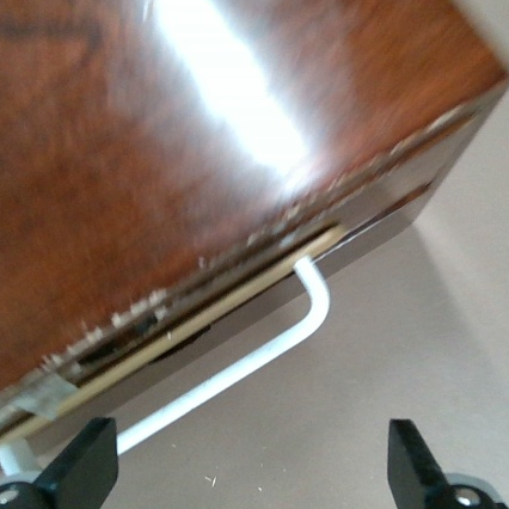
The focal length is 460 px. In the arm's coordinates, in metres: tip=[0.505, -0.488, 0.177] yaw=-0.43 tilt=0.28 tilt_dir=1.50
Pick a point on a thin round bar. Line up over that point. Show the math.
Thin round bar: at (253, 365)
Going straight down, the gripper lands at: (293, 392)
Error right in the image: about -0.004 m
Error up in the image: about 0.026 m
Image right, in the arm's axes = (cos(yaw), sin(yaw)) = (cos(-0.43), sin(-0.43)) = (0.909, -0.417)
Image up, in the arm's axes = (-sin(yaw), cos(yaw)) = (0.417, 0.909)
Move = error right * image right + error up * image up = -0.004 * (0.909, -0.417) + 0.026 * (0.417, 0.909) = (0.007, 0.025) m
New position = tip + move = (0.505, -0.488) + (0.007, 0.025) = (0.512, -0.463) m
Length of the move = sqrt(0.007^2 + 0.025^2) = 0.026 m
Lined up before moving (within 0.02 m)? 0.026 >= 0.02, so no
